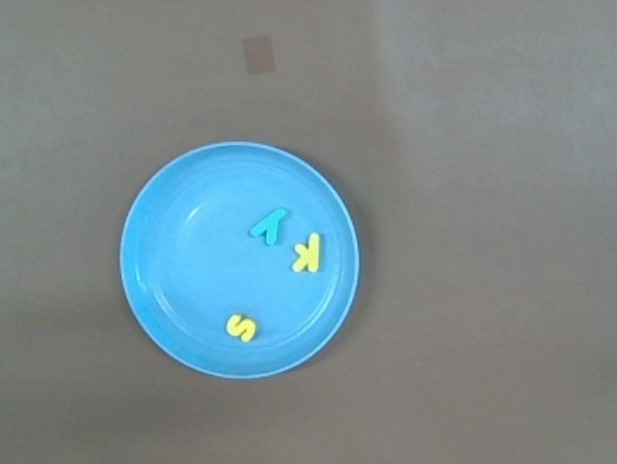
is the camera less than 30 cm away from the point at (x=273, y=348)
No.

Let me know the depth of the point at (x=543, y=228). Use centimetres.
55.4 cm.

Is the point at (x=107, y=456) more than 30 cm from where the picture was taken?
Yes.

